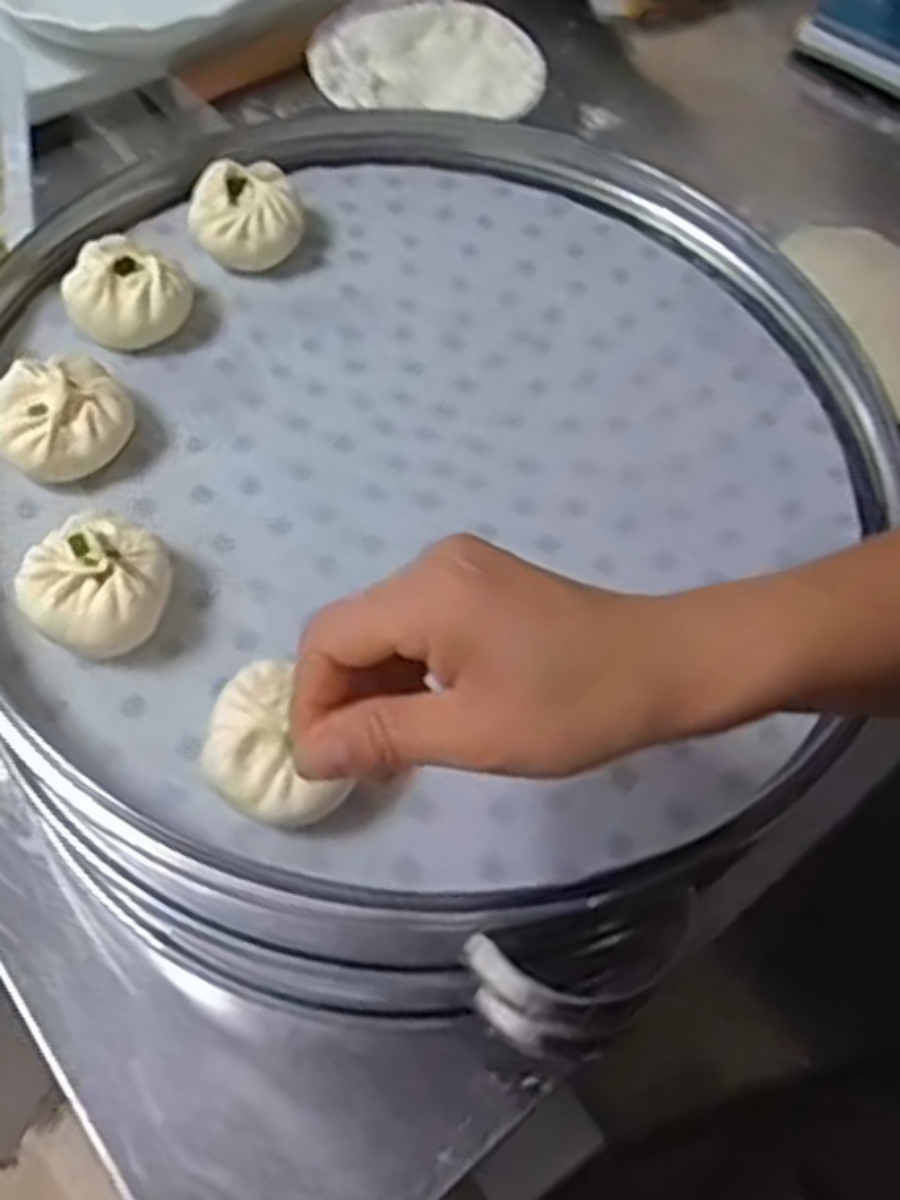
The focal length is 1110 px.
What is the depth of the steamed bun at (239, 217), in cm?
66.0
